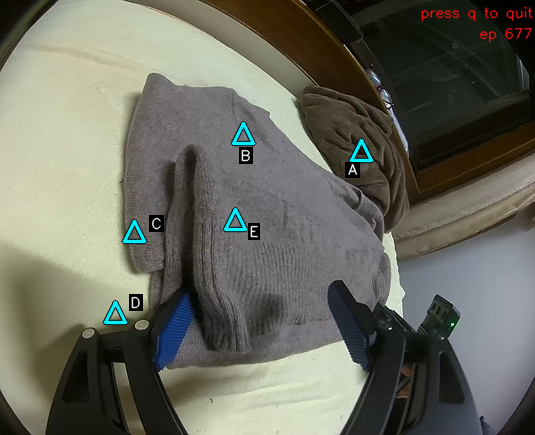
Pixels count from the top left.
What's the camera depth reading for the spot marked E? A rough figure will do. 131 millimeters
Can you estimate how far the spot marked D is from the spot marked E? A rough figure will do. 92 millimeters
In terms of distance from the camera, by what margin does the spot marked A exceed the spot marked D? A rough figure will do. 255 millimeters
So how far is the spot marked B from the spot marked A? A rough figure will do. 262 millimeters
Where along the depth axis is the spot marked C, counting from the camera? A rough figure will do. 87 millimeters
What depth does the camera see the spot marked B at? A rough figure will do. 179 millimeters
